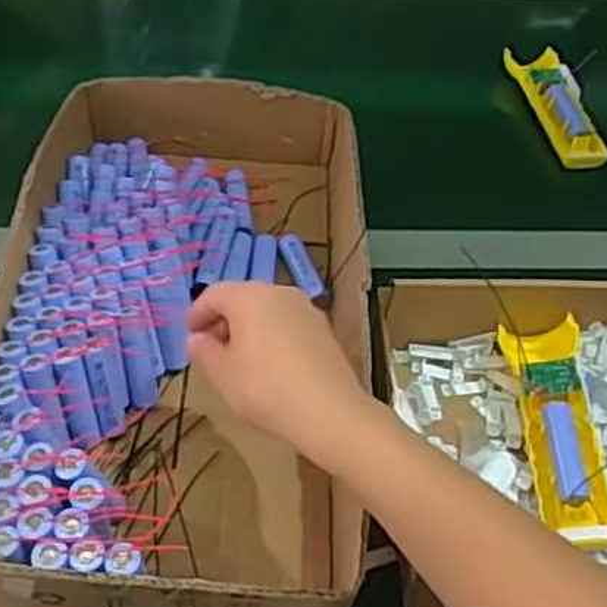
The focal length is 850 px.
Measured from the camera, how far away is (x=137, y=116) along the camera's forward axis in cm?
69.9

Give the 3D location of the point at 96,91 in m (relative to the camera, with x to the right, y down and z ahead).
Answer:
(-0.167, -0.171, 0.681)

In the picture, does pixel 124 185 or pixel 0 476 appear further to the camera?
pixel 124 185

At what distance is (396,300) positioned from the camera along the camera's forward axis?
591 millimetres

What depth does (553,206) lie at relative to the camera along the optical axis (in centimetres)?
145.1

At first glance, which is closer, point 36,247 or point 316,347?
point 316,347

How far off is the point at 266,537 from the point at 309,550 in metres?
0.027

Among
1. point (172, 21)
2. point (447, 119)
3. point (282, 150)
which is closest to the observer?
point (282, 150)

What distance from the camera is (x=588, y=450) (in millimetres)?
527

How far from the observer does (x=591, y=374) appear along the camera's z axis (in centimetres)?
58.7

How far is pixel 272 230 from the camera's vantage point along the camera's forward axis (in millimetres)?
667

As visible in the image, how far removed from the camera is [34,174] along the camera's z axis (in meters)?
0.567

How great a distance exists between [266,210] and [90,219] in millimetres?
147

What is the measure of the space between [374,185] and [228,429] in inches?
40.71

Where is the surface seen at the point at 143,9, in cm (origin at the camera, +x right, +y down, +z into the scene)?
(-20.7, -37.9, 109.4)

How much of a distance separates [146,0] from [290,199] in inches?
20.62

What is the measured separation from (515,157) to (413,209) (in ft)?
0.645

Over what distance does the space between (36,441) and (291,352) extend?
15.4cm

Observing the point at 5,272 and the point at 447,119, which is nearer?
the point at 5,272

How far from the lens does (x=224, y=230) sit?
636mm

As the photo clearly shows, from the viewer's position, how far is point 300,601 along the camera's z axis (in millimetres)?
424

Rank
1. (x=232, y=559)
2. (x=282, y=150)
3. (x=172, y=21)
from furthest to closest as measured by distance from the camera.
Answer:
(x=172, y=21) → (x=282, y=150) → (x=232, y=559)

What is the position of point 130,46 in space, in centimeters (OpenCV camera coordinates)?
(-23.0, -34.1, 112.2)
